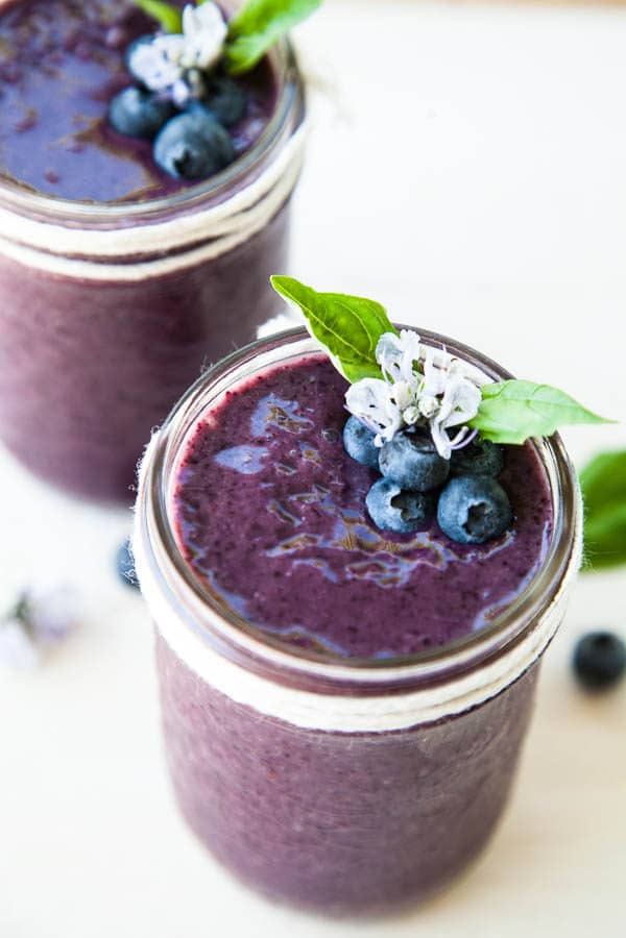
(1) Which is nearer to us in this shot, point (253, 495) or the blueberry located at (193, 145)?
Solution: Point (253, 495).
(2) The basil leaf located at (526, 412) is how far from the camera?
Solution: Around 39.0 centimetres.
(3) Which one is more distant from the lens: the glass jar located at (339, 725) or point (527, 792)?
Solution: Point (527, 792).
(4) Distance between the basil leaf located at (526, 412) and the jar rim located at (306, 660) please
Solution: Around 6.0 centimetres.
(5) Check whether point (163, 489) lies at a greater depth than point (573, 354). (yes/no)
Solution: No.
(6) Calculate the distance from the glass jar located at (339, 725) to point (163, 489).
Solution: Around 5.5 centimetres.
(7) i need the depth for the jar rim located at (306, 660)
Solution: Around 37.7 centimetres.
(8) What's the spatial distance between the blueberry located at (193, 145) and point (253, 495)?
Solution: Around 10.1 centimetres.
